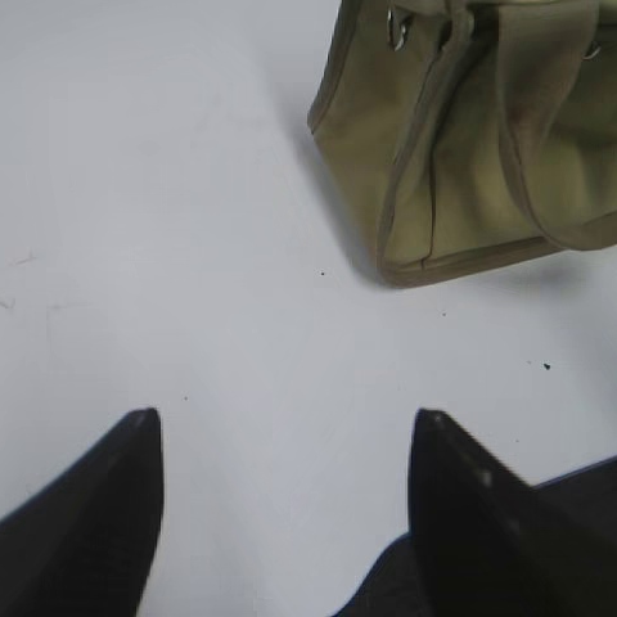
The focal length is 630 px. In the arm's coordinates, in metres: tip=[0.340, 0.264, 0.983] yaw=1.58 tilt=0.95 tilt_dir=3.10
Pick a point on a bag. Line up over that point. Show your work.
Bag: at (494, 134)
Where the gripper would land: below the picture
Offset right in the picture ≈ 0.123 m
Offset up in the picture ≈ 0.224 m
Picture right, in the arm's axes = (cos(yaw), sin(yaw)) = (cos(1.58), sin(1.58)) = (-0.009, 1.000)
Picture up, in the arm's axes = (-sin(yaw), cos(yaw)) = (-1.000, -0.009)
Move = offset right × picture right + offset up × picture up = 0.123 × (-0.009, 1.000) + 0.224 × (-1.000, -0.009) = (-0.225, 0.121) m
Target = tip + move = (0.340, 0.264) + (-0.225, 0.121) = (0.115, 0.385) m
Length of the move = √((-0.225)² + 0.121²) = 0.255 m
Lined up before the move (within 0.02 m)? 0.255 ≥ 0.02, so no
